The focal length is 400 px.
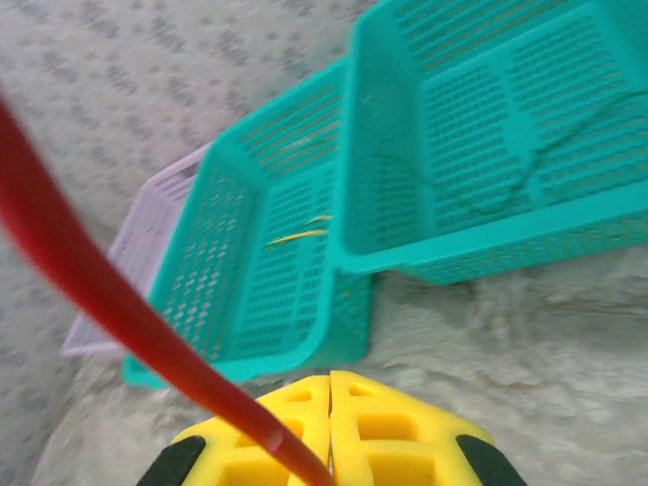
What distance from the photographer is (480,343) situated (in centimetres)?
29.6

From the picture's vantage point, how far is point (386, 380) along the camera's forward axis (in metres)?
0.33

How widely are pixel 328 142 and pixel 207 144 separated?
231 millimetres

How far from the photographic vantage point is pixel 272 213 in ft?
1.85

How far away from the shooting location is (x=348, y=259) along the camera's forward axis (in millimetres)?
263

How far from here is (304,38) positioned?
516 mm

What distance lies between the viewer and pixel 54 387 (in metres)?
0.73

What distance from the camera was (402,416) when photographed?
0.234 ft

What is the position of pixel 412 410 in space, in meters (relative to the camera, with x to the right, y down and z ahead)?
(0.016, 0.030, 0.072)

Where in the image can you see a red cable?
(102, 304)

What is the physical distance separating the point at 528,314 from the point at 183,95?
1.819 feet

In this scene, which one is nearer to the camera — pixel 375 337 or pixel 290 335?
pixel 375 337

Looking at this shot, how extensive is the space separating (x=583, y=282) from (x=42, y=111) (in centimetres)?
78.2

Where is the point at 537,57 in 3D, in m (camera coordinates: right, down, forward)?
(0.215, -0.189, 0.398)

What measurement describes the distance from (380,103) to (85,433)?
62.1 cm

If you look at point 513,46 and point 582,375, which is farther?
point 513,46

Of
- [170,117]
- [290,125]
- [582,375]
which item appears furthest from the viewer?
[170,117]

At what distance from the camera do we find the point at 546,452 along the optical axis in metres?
0.24
